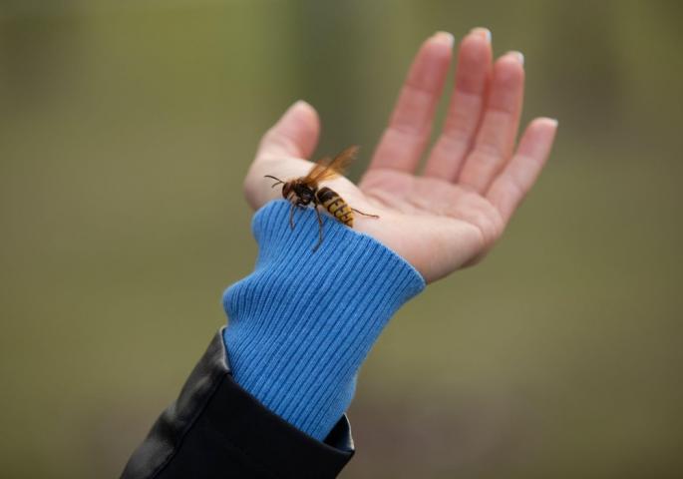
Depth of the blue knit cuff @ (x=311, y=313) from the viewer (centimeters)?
49.8 centimeters.
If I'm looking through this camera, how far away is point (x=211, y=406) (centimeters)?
It's about 47.6 centimeters away.
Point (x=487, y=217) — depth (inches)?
Somewhere near 22.3 inches.
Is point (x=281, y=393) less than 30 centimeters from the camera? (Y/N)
N
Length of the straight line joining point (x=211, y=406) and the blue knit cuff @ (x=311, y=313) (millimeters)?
Somewhere around 61 millimeters.
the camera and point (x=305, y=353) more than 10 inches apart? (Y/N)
Y
